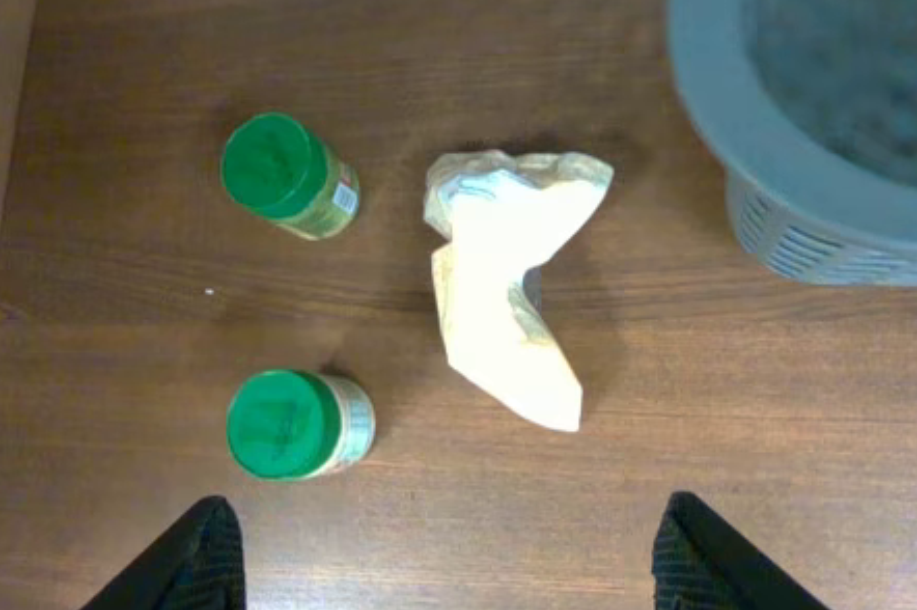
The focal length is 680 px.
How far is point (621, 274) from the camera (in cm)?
45.5
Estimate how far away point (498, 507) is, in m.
0.445
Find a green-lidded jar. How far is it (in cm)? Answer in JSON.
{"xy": [287, 177], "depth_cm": 43.4}
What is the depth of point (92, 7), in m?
0.607
